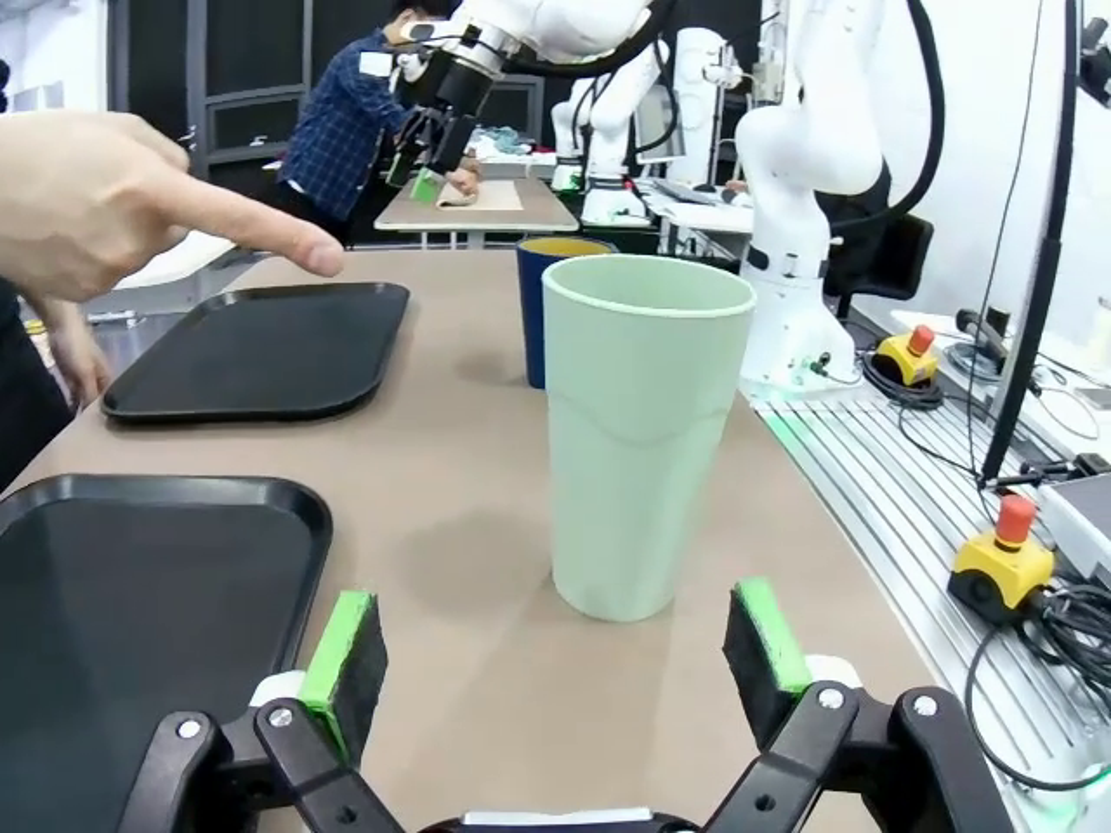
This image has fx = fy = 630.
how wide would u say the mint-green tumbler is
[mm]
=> 71 millimetres
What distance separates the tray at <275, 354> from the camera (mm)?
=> 544 millimetres
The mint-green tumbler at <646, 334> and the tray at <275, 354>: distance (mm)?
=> 440 millimetres
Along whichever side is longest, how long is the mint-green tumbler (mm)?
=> 170 millimetres
